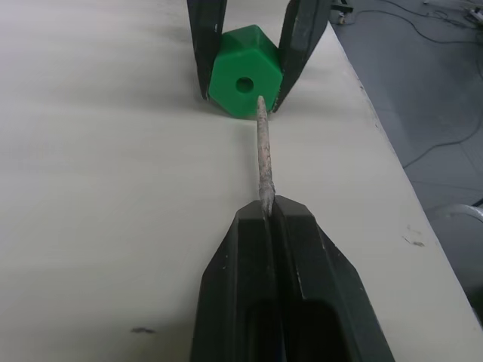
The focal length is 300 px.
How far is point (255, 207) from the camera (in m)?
0.086
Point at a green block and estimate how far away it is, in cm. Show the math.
Pixel: (247, 73)
Opposite edges: (234, 116), (260, 29)
Apparent size = sqrt((260 - 234)^2 + (116 - 29)^2) = 91 px
True size ≈ 3.8 cm
Depth = focal length * true size / apparent size = 300 * 3.8 / 91 = 12.5 cm
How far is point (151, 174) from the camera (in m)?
0.108
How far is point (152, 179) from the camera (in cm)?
10.6
